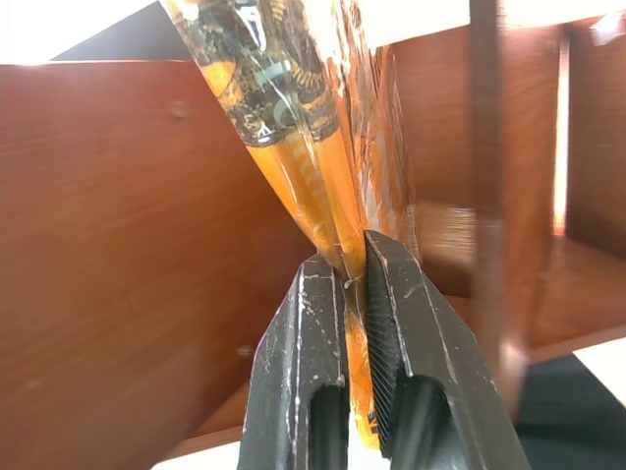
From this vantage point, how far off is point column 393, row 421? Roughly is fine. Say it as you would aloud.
seven centimetres
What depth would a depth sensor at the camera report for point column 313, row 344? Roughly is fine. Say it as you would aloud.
seven centimetres
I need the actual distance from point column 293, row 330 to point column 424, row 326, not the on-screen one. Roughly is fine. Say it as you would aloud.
two centimetres
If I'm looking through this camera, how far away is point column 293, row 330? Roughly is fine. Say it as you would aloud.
seven centimetres
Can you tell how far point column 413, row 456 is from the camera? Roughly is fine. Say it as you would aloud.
seven centimetres
